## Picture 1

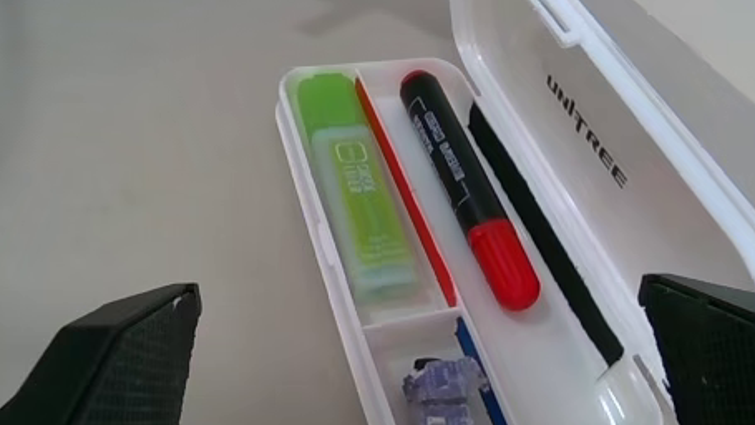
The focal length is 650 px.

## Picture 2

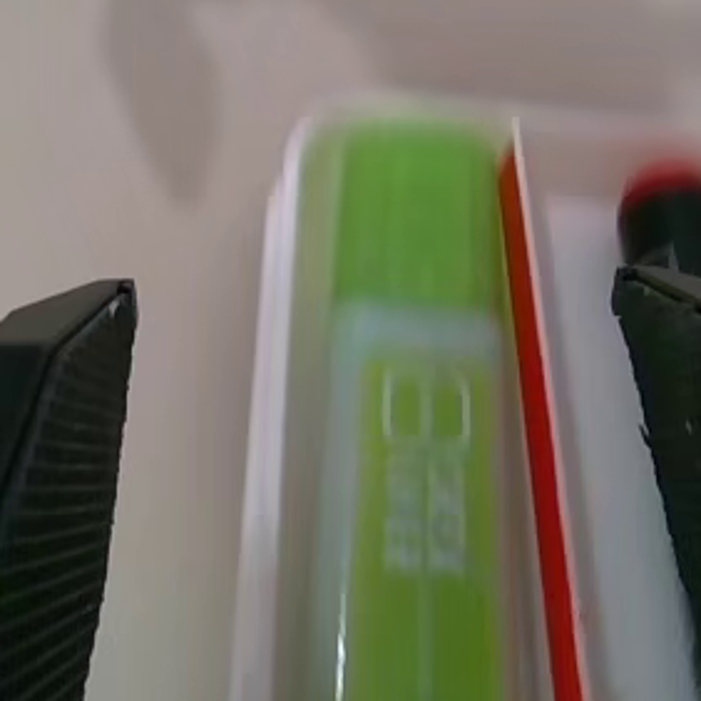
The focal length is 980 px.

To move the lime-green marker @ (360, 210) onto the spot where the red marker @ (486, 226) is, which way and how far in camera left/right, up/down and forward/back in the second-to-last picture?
48 mm right / 6 mm down / 1 mm forward
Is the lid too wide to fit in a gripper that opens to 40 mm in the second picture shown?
no
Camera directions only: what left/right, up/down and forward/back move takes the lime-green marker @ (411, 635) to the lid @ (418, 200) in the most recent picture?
5 mm right / 56 mm up / 37 mm forward
